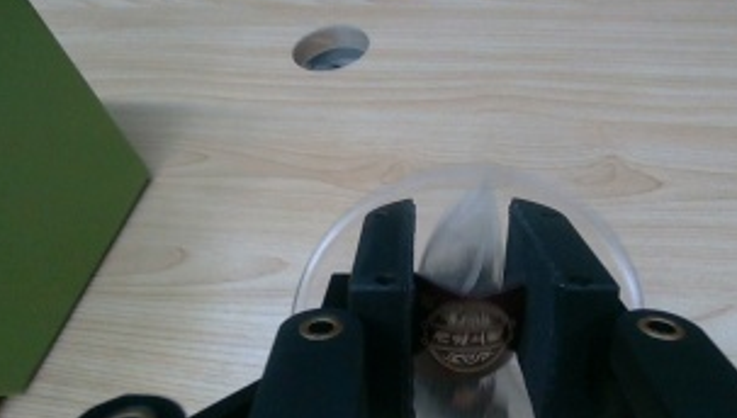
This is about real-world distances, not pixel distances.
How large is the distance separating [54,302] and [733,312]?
27.3cm

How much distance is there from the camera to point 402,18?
13.92 inches

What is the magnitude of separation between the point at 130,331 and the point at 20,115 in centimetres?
9.6

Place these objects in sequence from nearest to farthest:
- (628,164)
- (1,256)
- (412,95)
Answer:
1. (1,256)
2. (628,164)
3. (412,95)

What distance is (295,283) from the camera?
0.761 feet

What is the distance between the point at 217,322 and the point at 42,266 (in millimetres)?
74

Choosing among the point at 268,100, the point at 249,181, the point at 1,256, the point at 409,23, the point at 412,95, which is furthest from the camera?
the point at 409,23

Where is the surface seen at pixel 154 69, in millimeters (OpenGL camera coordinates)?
(-141, 92, -363)

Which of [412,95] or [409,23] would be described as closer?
[412,95]

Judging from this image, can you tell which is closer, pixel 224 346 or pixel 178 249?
pixel 224 346

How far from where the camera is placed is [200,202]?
27.4cm

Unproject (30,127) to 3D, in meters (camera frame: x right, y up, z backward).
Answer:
(-0.133, 0.032, -0.218)

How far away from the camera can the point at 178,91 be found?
13.46 inches

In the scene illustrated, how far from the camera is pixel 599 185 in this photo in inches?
9.33

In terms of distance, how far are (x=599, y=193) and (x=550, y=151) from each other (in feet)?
0.11

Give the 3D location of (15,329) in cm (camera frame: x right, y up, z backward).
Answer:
(-13.7, -4.7, -21.5)

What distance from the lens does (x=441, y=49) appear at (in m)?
0.32

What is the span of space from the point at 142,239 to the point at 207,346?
76mm

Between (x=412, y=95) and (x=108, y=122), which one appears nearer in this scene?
(x=108, y=122)

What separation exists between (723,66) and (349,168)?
0.689 ft

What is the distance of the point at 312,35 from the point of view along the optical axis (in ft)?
1.19

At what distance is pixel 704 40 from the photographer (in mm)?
289

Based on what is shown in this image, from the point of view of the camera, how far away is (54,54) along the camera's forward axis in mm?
228
